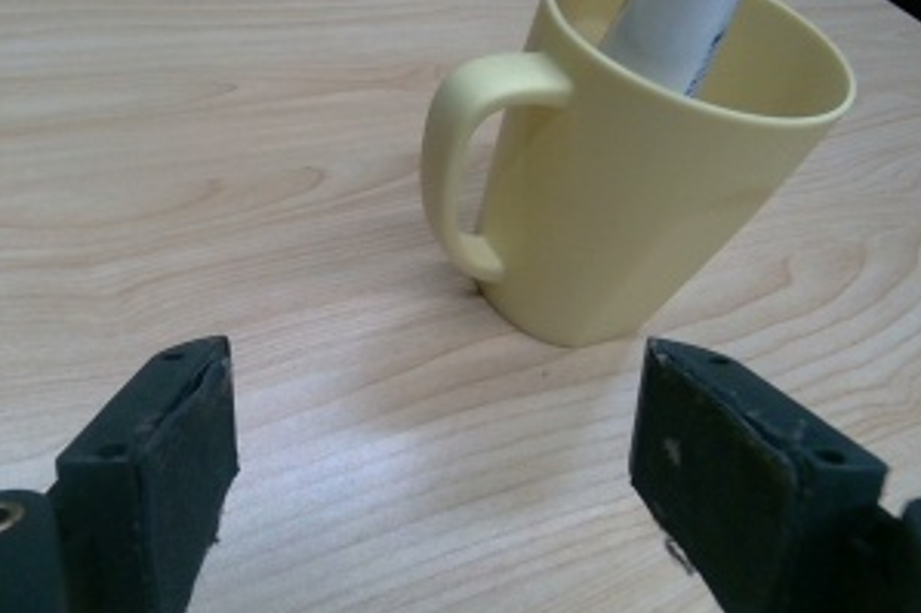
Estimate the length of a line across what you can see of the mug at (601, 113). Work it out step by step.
Physical span ~ 8.1 cm
Endpoints: (529, 41), (727, 239)
Apparent span = sqrt((727 - 529)**2 + (239 - 41)**2) = 280 px
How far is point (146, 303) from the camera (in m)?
0.216
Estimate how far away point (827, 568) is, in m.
0.068
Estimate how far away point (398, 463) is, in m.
0.199
